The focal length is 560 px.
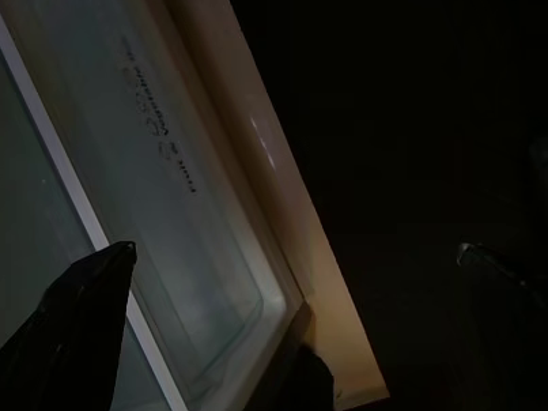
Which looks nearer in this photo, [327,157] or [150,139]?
[150,139]

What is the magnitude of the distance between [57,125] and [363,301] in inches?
17.16

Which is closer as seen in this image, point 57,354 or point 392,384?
point 57,354

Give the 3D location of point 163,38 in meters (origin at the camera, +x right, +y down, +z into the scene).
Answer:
(-0.112, -0.169, 0.560)

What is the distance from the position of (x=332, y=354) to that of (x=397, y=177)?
0.763ft

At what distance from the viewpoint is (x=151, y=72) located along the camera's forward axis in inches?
20.93

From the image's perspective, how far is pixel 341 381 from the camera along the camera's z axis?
685 mm

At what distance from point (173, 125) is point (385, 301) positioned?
0.325 m

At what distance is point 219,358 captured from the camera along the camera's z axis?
0.485 m

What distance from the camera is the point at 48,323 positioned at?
0.260 feet

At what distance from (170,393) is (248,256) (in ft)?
0.671

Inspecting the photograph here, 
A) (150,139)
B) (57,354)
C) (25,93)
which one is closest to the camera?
(57,354)

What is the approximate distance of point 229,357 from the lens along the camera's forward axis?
488 mm

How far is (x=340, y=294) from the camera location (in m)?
0.664

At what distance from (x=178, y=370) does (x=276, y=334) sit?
0.144m

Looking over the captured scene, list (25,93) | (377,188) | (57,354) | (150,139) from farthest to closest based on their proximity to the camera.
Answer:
1. (377,188)
2. (150,139)
3. (25,93)
4. (57,354)

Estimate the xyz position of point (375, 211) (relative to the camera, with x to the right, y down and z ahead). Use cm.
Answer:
(12.5, 0.7, 68.5)

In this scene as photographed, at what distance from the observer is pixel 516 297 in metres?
0.088

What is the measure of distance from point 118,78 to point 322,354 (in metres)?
0.405

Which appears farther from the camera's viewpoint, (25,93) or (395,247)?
(395,247)

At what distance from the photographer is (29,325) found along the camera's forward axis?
8.0cm

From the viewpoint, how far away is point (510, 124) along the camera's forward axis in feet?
2.146

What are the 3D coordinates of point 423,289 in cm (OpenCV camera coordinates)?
(17.6, 9.8, 65.5)
